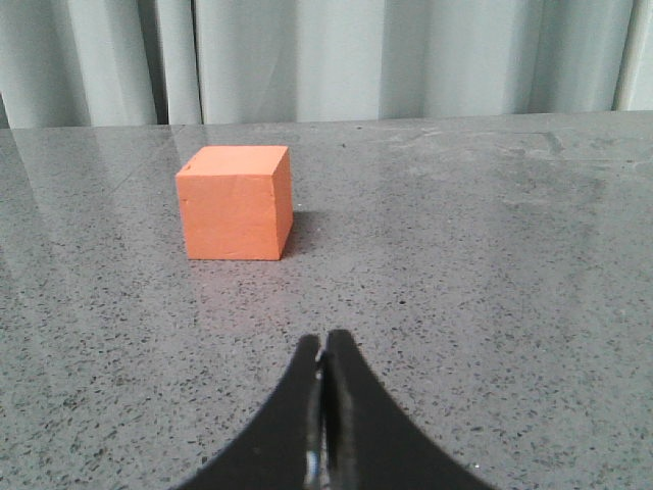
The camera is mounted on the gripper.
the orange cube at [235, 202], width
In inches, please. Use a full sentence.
The true width of the orange cube at [235, 202] is 3 in.

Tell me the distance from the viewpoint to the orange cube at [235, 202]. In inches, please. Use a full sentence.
The orange cube at [235, 202] is at a depth of 12 in.

